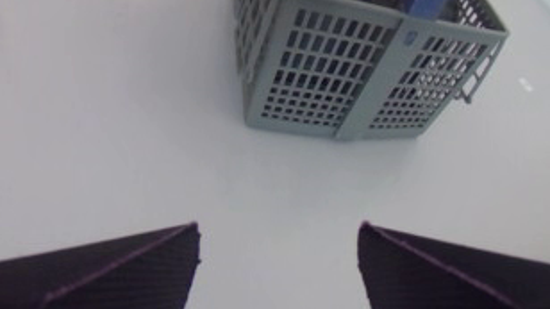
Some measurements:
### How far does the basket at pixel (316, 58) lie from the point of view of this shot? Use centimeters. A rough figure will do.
Estimated at 22 cm.

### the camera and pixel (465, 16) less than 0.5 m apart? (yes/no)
Yes

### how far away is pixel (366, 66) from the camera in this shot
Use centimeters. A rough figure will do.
23 cm.

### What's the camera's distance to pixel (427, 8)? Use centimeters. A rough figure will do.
Maybe 19 cm.

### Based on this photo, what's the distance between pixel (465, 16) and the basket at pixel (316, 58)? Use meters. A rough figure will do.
That's roughly 0.12 m.

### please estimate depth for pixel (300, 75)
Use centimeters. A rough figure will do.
Roughly 23 cm from the viewpoint.

